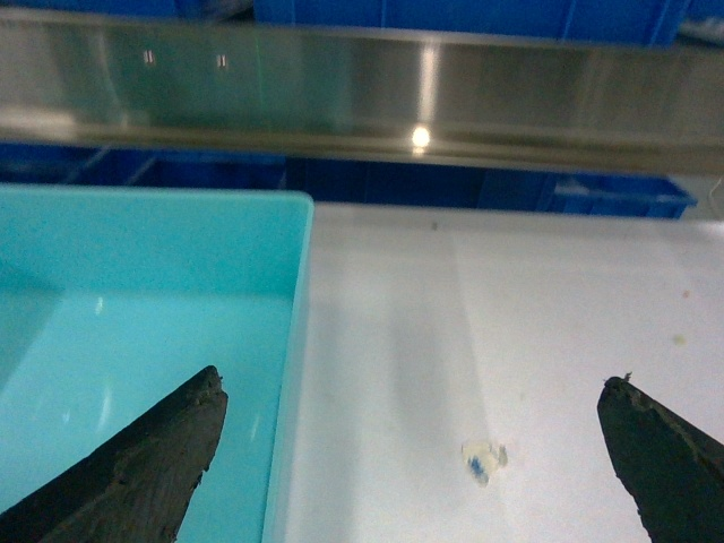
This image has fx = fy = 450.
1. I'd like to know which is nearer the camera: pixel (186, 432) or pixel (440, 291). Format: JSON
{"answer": "pixel (186, 432)"}
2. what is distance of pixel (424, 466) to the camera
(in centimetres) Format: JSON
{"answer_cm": 28.9}
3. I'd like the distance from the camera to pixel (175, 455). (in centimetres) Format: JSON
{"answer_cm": 7.9}
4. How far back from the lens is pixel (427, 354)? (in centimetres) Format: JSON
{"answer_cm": 35.4}
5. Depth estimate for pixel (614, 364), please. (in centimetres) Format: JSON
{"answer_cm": 35.7}
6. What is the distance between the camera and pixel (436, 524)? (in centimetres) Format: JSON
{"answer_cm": 26.4}
